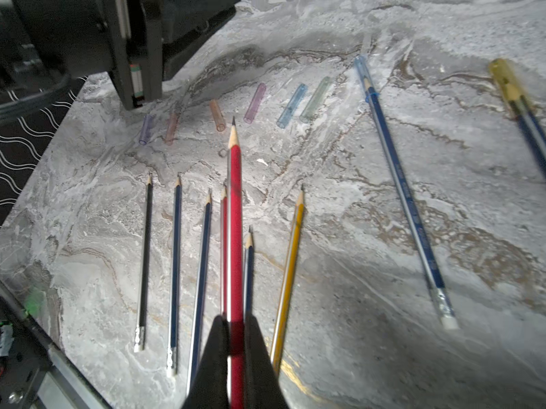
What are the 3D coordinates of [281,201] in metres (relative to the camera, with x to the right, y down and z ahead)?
(0.005, -0.003, 0.211)

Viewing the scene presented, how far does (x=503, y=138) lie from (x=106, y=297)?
1.225ft

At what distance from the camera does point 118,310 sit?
0.227 m

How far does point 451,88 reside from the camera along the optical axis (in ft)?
0.652

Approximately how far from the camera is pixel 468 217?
0.543ft

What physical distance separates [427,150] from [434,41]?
102 millimetres

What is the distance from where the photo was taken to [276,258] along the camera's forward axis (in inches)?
7.63

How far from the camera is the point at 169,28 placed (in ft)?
0.407

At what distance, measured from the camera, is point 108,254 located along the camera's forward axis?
0.261m

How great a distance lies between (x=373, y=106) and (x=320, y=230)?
0.109 metres

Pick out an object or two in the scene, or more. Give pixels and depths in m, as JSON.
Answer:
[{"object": "bare pencils", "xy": [175, 248], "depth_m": 0.225}, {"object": "loose covers", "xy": [255, 102], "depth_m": 0.260}, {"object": "blue-capped pencil", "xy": [401, 184], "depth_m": 0.178}, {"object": "red pencil", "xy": [235, 212], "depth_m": 0.108}, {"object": "yellow-capped pencil", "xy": [504, 79], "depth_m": 0.184}]

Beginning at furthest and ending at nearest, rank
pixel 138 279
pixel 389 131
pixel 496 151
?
pixel 138 279 → pixel 389 131 → pixel 496 151

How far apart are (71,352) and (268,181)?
27.9 cm

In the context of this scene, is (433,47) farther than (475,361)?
Yes

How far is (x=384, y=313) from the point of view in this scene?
0.160 metres

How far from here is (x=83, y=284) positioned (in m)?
0.256

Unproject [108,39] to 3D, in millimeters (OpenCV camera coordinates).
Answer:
(-94, -88, 117)

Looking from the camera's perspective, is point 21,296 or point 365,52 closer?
point 365,52
